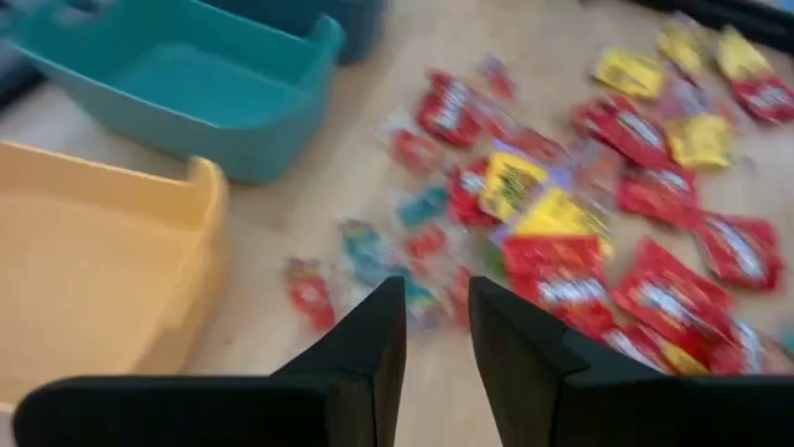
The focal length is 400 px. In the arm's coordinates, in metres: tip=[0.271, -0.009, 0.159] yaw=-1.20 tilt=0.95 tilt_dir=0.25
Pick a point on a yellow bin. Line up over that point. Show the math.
Yellow bin: pixel (114, 237)
Going straight down, the gripper lands at: (375, 407)
Offset right in the picture ≈ -0.187 m
Offset up in the picture ≈ 0.105 m
Picture right, in the arm's axes = (cos(yaw), sin(yaw)) = (cos(-1.20), sin(-1.20)) = (0.362, -0.932)
Picture up, in the arm's axes = (-sin(yaw), cos(yaw)) = (0.932, 0.362)
Move = offset right × picture right + offset up × picture up = -0.187 × (0.362, -0.932) + 0.105 × (0.932, 0.362) = (0.030, 0.212) m
New position = tip + move = (0.271, -0.009) + (0.030, 0.212) = (0.301, 0.203) m
Distance to move = √(0.030² + 0.212²) = 0.214 m
Lined up to begin with (within 0.02 m)? 0.214 ≥ 0.02, so no
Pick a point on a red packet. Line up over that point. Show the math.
Red packet: pixel (737, 240)
Going straight down, the gripper lands at: (375, 407)
Offset right in the picture ≈ 0.307 m
Offset up in the picture ≈ 0.136 m
Picture right, in the arm's axes = (cos(yaw), sin(yaw)) = (cos(-1.20), sin(-1.20)) = (0.362, -0.932)
Picture up, in the arm's axes = (-sin(yaw), cos(yaw)) = (0.932, 0.362)
Move = offset right × picture right + offset up × picture up = 0.307 × (0.362, -0.932) + 0.136 × (0.932, 0.362) = (0.238, -0.237) m
New position = tip + move = (0.271, -0.009) + (0.238, -0.237) = (0.509, -0.246) m
Distance to move = √(0.238² + (-0.237)²) = 0.336 m
Lined up to begin with (within 0.02 m)? 0.336 ≥ 0.02, so no
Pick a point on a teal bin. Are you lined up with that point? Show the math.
Teal bin: pixel (194, 80)
Going straight down, the gripper lands at: (375, 407)
Offset right in the picture ≈ -0.175 m
Offset up in the picture ≈ 0.270 m
Picture right, in the arm's axes = (cos(yaw), sin(yaw)) = (cos(-1.20), sin(-1.20)) = (0.362, -0.932)
Picture up, in the arm's axes = (-sin(yaw), cos(yaw)) = (0.932, 0.362)
Move = offset right × picture right + offset up × picture up = -0.175 × (0.362, -0.932) + 0.270 × (0.932, 0.362) = (0.188, 0.261) m
New position = tip + move = (0.271, -0.009) + (0.188, 0.261) = (0.459, 0.252) m
Distance to move = √(0.188² + 0.261²) = 0.322 m
Lined up (within 0.02 m)? 0.322 ≥ 0.02, so no
